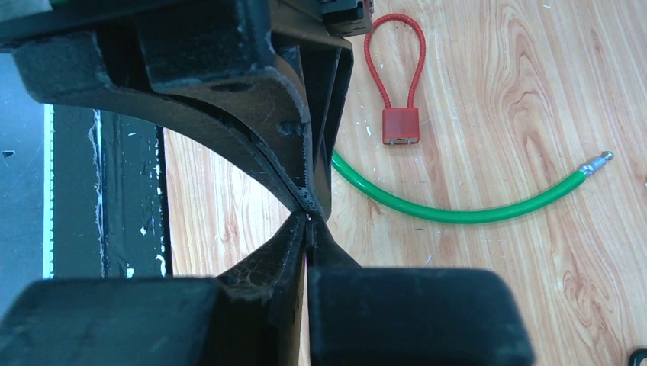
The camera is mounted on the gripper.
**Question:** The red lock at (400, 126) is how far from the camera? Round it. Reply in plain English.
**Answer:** The distance between the lens and the red lock at (400, 126) is 30 centimeters.

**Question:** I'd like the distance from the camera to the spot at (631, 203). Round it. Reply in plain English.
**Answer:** In this image, the depth of the spot at (631, 203) is roughly 29 centimeters.

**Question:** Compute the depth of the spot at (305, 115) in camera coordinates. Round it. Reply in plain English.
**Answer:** Relative to the camera, the spot at (305, 115) sits at a depth of 8 centimeters.

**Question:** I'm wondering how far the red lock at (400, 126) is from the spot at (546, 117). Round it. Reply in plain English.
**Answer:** distance from the spot at (546, 117) to the red lock at (400, 126) is roughly 14 centimeters

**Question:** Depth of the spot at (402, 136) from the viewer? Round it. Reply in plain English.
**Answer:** Seen from the camera, the spot at (402, 136) lies at a depth of 30 centimeters.

